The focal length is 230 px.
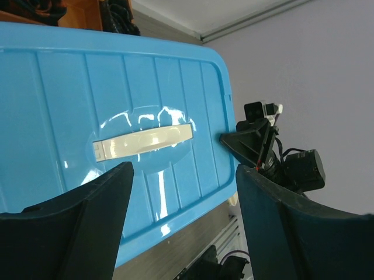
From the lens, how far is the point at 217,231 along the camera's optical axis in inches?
31.77

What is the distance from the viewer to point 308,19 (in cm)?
71.1

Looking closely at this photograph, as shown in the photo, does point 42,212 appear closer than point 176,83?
Yes

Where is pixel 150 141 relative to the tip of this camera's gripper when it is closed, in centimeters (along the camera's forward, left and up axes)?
(11.3, 4.0, 1.7)

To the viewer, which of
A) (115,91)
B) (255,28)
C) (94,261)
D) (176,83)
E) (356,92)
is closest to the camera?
(94,261)

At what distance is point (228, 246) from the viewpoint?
85.6 centimetres

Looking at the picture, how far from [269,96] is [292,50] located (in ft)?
0.54

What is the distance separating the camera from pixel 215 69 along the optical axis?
1.154 ft

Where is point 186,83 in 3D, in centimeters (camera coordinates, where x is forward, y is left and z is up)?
(30.9, 0.1, 7.8)

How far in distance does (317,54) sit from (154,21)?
0.51 meters

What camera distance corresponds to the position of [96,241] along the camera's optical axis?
3.50 inches

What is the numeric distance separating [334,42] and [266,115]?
449 mm

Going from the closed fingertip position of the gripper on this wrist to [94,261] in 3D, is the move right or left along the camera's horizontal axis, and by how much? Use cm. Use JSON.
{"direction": "left", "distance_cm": 3.4}

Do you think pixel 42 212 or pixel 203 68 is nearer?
pixel 42 212

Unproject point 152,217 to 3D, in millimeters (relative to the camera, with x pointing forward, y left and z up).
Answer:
(259, 40, -87)

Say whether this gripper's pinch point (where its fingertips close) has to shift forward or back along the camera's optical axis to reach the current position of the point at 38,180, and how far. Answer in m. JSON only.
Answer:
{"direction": "forward", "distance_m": 0.031}

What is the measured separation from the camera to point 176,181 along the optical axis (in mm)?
288

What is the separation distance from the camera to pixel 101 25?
0.43 meters

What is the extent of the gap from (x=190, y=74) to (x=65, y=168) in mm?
199

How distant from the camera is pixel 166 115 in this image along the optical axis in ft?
0.93

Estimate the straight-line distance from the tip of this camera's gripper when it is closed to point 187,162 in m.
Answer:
0.16

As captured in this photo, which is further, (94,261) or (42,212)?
(94,261)

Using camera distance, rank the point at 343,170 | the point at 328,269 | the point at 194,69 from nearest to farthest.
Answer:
the point at 328,269
the point at 194,69
the point at 343,170

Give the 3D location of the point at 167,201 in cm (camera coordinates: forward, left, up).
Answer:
(27.7, 2.3, -7.4)

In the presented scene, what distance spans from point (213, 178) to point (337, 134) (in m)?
0.58

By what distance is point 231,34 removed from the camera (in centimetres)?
85.2

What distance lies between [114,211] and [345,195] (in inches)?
32.55
